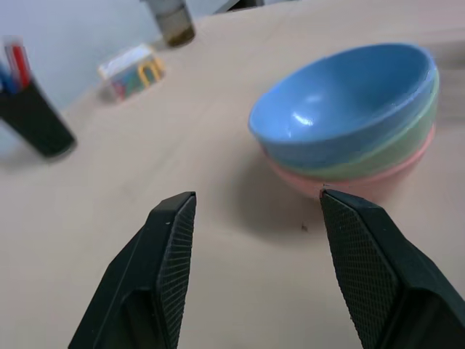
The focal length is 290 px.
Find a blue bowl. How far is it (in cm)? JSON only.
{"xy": [348, 109], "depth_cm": 26.4}
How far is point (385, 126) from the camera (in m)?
0.17
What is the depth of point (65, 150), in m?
0.48
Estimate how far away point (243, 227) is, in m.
0.26
